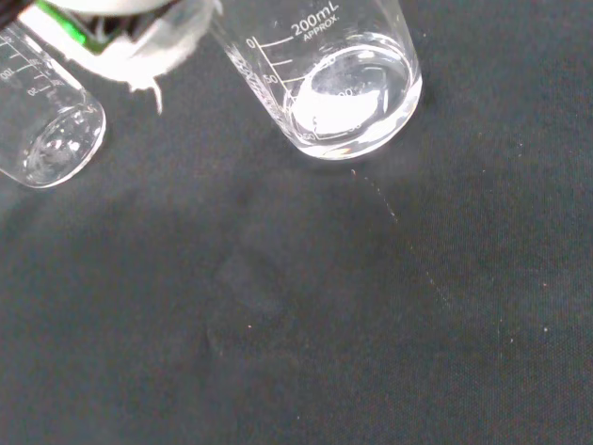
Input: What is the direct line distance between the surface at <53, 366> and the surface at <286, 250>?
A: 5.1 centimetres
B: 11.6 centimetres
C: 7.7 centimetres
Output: B
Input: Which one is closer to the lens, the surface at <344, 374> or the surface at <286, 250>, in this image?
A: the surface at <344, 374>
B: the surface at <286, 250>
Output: A
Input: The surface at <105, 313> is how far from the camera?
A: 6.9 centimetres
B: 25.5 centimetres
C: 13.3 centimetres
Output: B
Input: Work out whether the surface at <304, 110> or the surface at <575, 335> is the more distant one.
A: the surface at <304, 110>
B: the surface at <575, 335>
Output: A
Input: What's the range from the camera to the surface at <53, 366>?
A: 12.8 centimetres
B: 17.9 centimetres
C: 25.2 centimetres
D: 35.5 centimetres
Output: C
